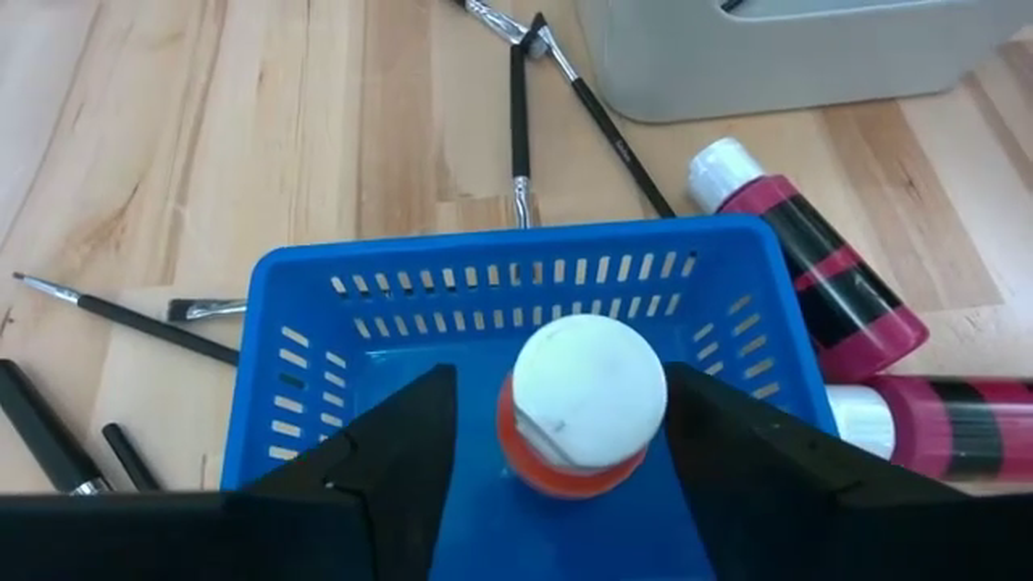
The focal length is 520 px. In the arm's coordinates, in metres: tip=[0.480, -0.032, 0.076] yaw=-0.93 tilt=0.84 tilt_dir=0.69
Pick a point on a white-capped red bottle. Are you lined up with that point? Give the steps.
White-capped red bottle: pixel (577, 401)
Going straight down, the gripper lands at: (567, 386)
Gap right in the image ~ 0.001 m
Gap up in the image ~ -0.009 m
Image right, in the arm's axes = (cos(yaw), sin(yaw)) = (cos(-0.93), sin(-0.93)) = (0.598, -0.802)
Image up, in the arm's axes = (-sin(yaw), cos(yaw)) = (0.802, 0.598)
Move = gap right * image right + gap up * image up = 0.001 * (0.598, -0.802) + (-0.009) * (0.802, 0.598) = (-0.007, -0.006) m
New position = tip + move = (0.480, -0.032) + (-0.007, -0.006) = (0.473, -0.038) m
Distance to move = sqrt((-0.007)**2 + (-0.006)**2) = 0.009 m
Lined up (within 0.02 m)? 0.009 < 0.02, so yes
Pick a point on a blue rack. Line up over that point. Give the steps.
Blue rack: pixel (483, 299)
Going straight down, the gripper lands at: (567, 386)
Gap right in the image ~ -0.025 m
Gap up in the image ~ 0.047 m
Image right, in the arm's axes = (cos(yaw), sin(yaw)) = (cos(-0.93), sin(-0.93)) = (0.598, -0.802)
Image up, in the arm's axes = (-sin(yaw), cos(yaw)) = (0.802, 0.598)
Move = gap right * image right + gap up * image up = -0.025 * (0.598, -0.802) + 0.047 * (0.802, 0.598) = (0.023, 0.048) m
New position = tip + move = (0.480, -0.032) + (0.023, 0.048) = (0.503, 0.016) m
Distance to move = sqrt(0.023**2 + 0.048**2) = 0.053 m
Lined up before the move (within 0.02 m)? 0.053 >= 0.02, so no
